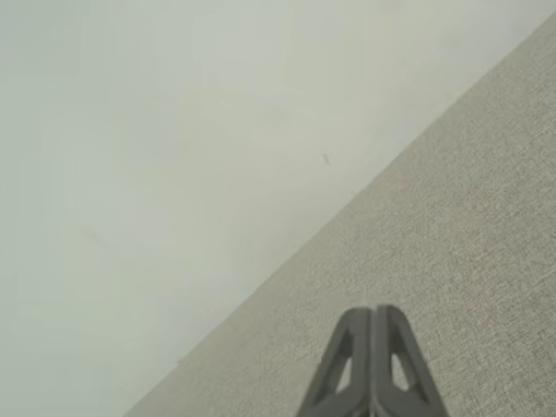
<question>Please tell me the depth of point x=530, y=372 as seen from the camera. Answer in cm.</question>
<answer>Approximately 18.9 cm.</answer>
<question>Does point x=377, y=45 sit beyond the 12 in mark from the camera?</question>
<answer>Yes.</answer>
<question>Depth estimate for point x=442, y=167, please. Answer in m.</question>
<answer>Approximately 0.391 m.</answer>
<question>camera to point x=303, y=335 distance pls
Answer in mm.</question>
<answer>Approximately 378 mm.</answer>
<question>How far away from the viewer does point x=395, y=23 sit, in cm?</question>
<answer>Approximately 56.5 cm.</answer>
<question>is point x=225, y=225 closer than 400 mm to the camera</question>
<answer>No.</answer>
